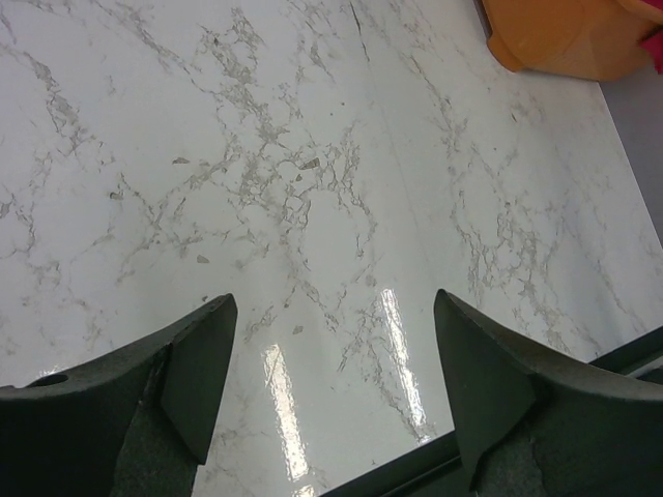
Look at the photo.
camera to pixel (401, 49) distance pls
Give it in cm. 52.3 cm
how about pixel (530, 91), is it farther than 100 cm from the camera no
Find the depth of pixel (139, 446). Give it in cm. 7.6 cm
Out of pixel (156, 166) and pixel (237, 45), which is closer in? pixel (156, 166)
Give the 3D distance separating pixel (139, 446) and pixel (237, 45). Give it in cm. 42.6 cm
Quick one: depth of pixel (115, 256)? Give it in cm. 31.7 cm
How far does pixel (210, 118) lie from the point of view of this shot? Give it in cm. 38.2 cm
